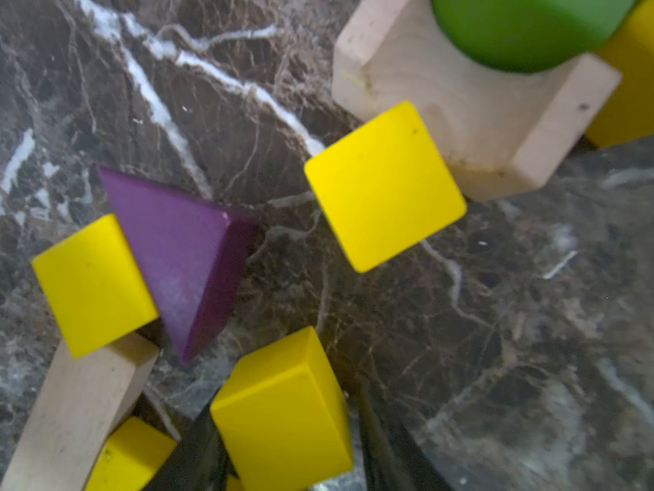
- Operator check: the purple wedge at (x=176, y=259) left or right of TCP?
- Hmm, left.
